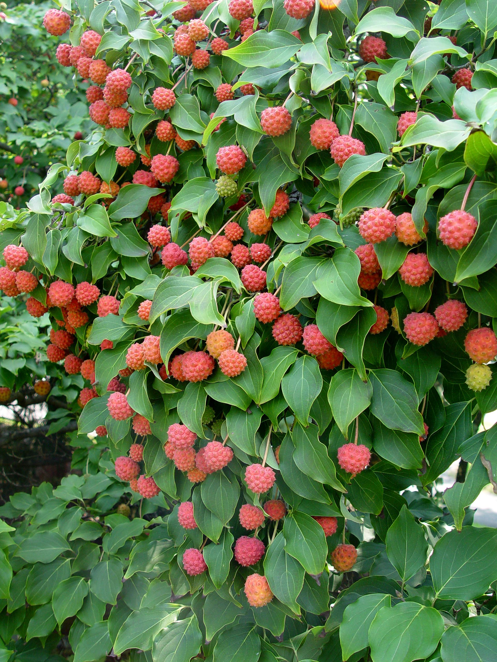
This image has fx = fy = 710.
The span of the fruit with bumpy skin near column 457, row 229 from edge to edge is 2.2 cm.
Of the green leaf near column 283, row 573 and the fruit with bumpy skin near column 457, row 229, the more remote from the camera is the green leaf.
As the crow flies, the green leaf near column 283, row 573 to the fruit with bumpy skin near column 457, row 229 is 25.5 cm.
